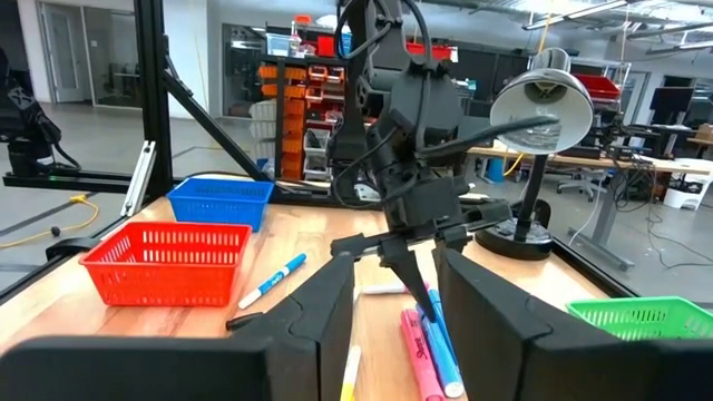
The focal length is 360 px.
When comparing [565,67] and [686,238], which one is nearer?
[565,67]

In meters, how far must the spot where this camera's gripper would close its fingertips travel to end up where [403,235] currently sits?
0.246

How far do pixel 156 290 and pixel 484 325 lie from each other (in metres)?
0.380

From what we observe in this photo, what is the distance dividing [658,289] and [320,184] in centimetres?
252.8

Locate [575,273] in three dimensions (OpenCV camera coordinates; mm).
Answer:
(334, 111, 549)

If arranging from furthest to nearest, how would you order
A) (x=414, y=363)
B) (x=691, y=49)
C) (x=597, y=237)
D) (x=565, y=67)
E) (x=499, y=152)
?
(x=691, y=49), (x=597, y=237), (x=499, y=152), (x=565, y=67), (x=414, y=363)

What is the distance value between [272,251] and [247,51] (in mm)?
4894

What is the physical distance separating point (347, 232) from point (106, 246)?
1.138ft

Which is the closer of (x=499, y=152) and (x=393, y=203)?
(x=393, y=203)

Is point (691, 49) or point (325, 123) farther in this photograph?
point (691, 49)

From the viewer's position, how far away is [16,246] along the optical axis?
2.036 metres

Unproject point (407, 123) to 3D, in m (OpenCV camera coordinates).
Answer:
(0.041, -0.067, 0.305)

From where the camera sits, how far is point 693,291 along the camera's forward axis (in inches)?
89.90

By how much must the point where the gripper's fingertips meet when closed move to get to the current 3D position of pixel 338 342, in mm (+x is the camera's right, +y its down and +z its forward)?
(-15, 11, -34)

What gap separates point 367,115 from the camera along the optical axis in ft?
1.265

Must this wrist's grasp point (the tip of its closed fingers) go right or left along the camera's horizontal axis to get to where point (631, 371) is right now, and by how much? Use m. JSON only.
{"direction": "right", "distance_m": 0.020}

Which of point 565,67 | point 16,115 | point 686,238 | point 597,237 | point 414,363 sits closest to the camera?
point 414,363

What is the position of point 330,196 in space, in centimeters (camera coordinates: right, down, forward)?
(-5.8, -1.1, 74.7)

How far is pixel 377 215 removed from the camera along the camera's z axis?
2.349 feet

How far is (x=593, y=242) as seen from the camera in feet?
9.334

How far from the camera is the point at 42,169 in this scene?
2.218ft

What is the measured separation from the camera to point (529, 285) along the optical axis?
49.9 centimetres

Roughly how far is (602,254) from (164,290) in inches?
124.33

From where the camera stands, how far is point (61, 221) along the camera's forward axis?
2.405 meters

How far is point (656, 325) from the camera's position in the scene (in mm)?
386

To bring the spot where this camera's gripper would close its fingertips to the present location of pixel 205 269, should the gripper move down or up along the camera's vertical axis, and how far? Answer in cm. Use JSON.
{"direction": "down", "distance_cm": 4.9}

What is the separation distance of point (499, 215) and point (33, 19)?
21.247 feet
